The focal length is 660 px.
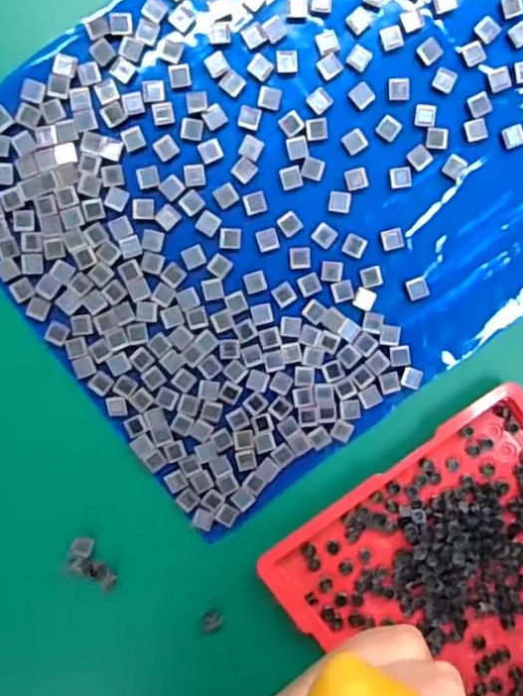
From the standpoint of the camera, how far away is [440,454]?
211 millimetres

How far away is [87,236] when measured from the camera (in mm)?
204

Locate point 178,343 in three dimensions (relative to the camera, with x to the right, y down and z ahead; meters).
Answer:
(-0.026, -0.001, 0.207)

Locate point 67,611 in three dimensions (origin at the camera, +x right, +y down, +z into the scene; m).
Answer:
(-0.089, 0.122, 0.314)

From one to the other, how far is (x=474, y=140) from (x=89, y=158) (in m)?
0.12

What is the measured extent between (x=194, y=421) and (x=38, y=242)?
72 mm

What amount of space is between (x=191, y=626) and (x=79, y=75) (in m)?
0.23

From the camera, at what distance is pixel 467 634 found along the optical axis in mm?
216

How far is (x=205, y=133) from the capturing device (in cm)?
20.0

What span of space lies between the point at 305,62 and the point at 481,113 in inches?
2.19

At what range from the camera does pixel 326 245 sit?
0.20m

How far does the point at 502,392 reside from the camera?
0.20 m

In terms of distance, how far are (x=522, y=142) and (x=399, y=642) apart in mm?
149

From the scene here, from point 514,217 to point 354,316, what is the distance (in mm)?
59

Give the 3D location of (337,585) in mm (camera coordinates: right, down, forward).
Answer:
(25, 78, 216)

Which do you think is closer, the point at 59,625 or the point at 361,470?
the point at 361,470

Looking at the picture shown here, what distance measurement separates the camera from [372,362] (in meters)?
0.21

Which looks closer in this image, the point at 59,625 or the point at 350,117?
the point at 350,117

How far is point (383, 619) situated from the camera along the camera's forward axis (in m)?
0.22

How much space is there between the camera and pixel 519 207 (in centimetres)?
20.3

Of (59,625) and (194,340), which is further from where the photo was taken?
(59,625)
